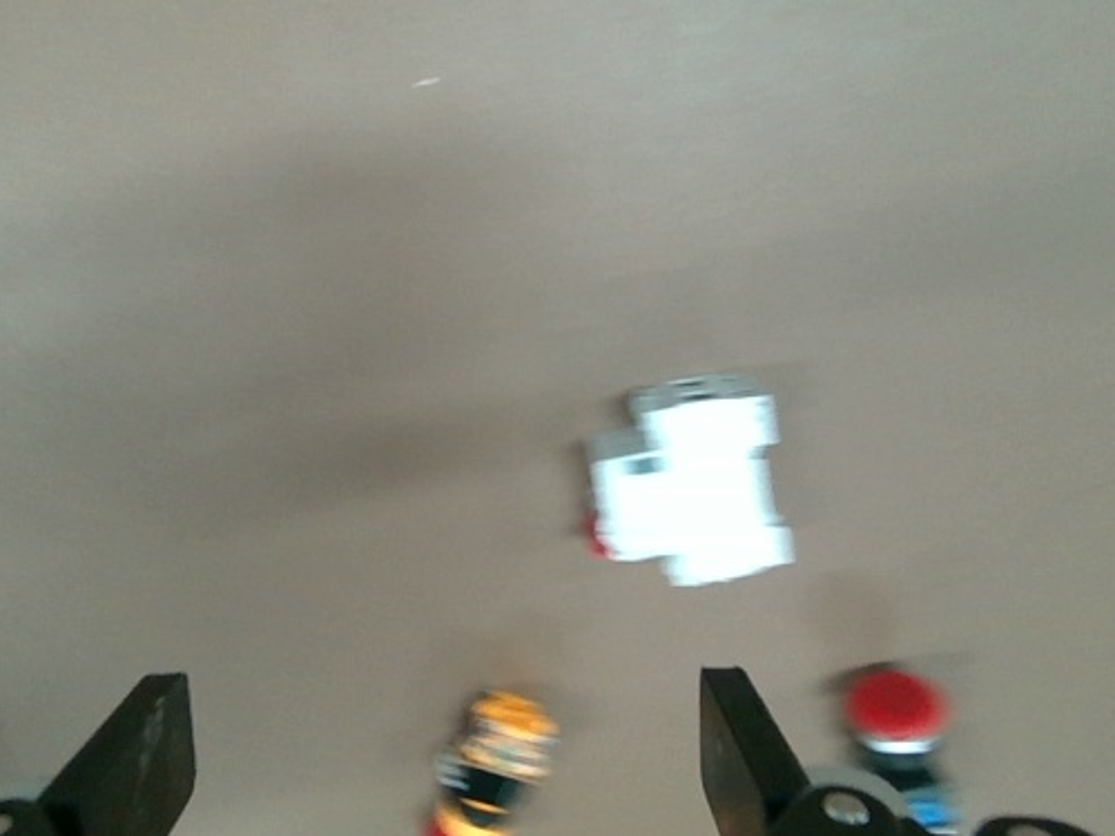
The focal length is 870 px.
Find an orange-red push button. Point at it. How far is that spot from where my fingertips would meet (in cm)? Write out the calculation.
Where the fingertips would meet: at (445, 685), depth ≈ 16.4 cm
Orange-red push button: at (487, 781), depth ≈ 38.2 cm
Ahead = object depth - fingertip depth = 38.2 - 16.4 = 21.8 cm
Right of the fingertips ≈ 0.4 cm
Down from the fingertips ≈ 12.3 cm
Total distance = √(ahead² + right² + down²) = √(21.8² + 0.4² + 12.3²) = 25.0 cm
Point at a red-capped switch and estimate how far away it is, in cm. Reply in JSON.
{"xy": [893, 710], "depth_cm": 37.5}
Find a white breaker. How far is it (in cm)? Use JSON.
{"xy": [687, 484], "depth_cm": 33.9}
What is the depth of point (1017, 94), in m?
0.332
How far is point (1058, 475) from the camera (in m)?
0.375
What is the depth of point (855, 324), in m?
0.356
